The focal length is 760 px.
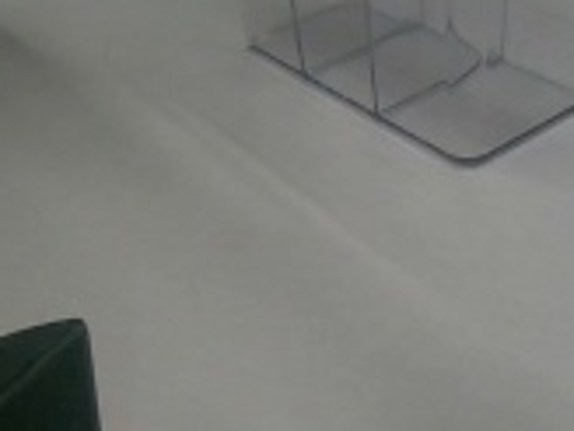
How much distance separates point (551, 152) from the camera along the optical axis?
0.227 metres

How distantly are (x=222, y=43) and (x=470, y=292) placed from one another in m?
0.173

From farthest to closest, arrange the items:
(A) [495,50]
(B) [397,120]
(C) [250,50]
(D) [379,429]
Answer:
(C) [250,50] → (B) [397,120] → (A) [495,50] → (D) [379,429]

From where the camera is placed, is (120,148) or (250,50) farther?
(250,50)

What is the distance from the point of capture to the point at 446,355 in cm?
16.8

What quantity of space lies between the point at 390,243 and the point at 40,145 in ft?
0.426

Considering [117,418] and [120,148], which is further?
[120,148]

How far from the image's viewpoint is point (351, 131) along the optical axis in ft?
0.825

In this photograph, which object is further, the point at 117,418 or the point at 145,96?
the point at 145,96

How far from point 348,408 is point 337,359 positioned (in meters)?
0.015

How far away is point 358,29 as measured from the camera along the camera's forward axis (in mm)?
240

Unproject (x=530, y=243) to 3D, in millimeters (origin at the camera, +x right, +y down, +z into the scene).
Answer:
(64, 7, 195)

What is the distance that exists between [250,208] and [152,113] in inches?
2.83

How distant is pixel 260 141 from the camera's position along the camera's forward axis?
0.253 m

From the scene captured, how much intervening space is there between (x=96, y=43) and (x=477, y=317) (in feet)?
0.712

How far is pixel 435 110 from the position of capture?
250 mm

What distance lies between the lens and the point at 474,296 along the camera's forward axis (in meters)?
0.183

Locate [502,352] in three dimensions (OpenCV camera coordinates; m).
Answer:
(0.049, 0.031, 0.167)

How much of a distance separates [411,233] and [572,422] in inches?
2.87

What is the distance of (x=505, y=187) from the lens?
216 millimetres

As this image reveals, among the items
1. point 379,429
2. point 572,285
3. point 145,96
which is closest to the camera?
point 379,429

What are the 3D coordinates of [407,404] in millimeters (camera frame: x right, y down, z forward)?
(26, 40, 159)

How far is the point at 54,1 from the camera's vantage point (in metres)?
0.374
